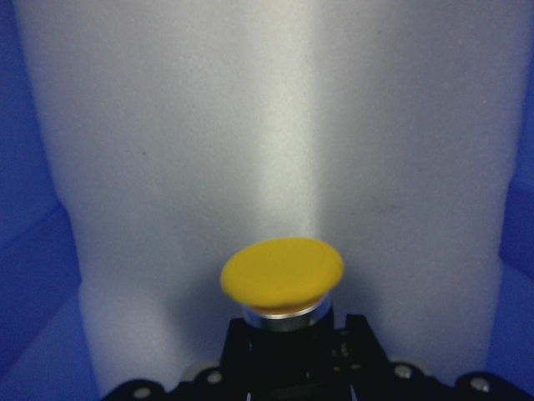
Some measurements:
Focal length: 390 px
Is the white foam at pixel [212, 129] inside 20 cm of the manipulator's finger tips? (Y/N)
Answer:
Y.
